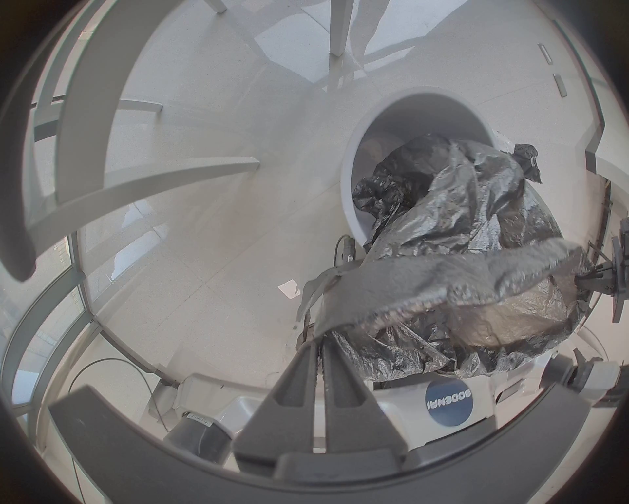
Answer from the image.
1. If I'm looking through this camera, how far away is point [264, 114]?
That's 31.7cm.
2. Distance of point [266, 273] from the lens?
Around 53.8cm.
3. From this vantage point, how far off is point [186, 272]?
I'd say 56.2cm.
4. I'd like to know the distance between point [264, 114] and point [186, 272].
About 60.1cm.
5. Which of point [438, 120] and point [286, 240] is the camera farther from?
point [286, 240]
6. Estimate how far from the lens point [231, 109] is.
30.7cm, roughly.
7. How long would a straight line from point [438, 120] to point [425, 118] be?
Close to 1.8cm.
